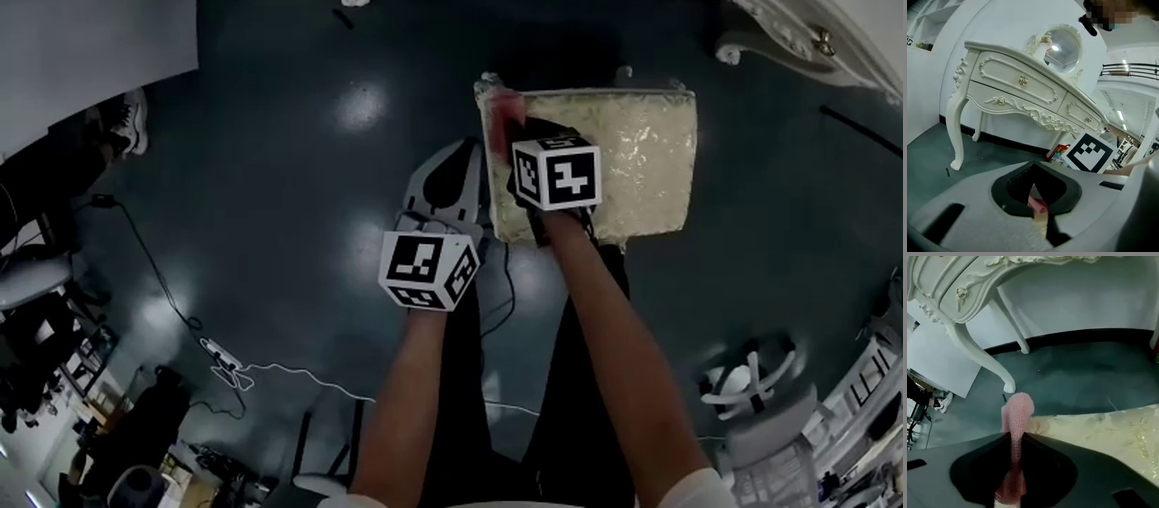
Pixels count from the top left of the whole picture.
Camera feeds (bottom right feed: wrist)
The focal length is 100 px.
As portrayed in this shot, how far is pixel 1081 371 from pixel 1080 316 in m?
0.338

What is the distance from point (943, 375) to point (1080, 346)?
3.810ft

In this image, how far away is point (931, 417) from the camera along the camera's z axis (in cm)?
107.2

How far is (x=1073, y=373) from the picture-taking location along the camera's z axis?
0.610 metres

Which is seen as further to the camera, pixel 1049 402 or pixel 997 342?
pixel 997 342

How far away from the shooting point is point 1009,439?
3.47 inches

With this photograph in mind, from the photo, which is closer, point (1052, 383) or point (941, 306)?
point (941, 306)

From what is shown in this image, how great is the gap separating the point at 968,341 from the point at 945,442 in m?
1.083

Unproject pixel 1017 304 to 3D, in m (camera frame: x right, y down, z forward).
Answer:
(-0.088, -0.500, 0.546)

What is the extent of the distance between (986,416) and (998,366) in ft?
1.399

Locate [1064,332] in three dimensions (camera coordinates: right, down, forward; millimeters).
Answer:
(225, -348, 662)

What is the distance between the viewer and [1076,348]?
0.683 m

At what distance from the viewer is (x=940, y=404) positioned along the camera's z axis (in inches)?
34.38

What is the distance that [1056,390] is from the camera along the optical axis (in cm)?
60.0

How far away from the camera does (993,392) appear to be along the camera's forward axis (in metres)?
0.779

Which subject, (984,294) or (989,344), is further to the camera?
(989,344)

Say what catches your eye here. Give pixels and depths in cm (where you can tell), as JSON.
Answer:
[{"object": "cushioned seat", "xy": [1153, 445]}, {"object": "pink cloth", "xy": [1018, 407], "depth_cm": 10.1}]

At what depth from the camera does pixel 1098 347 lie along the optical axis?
2.026ft
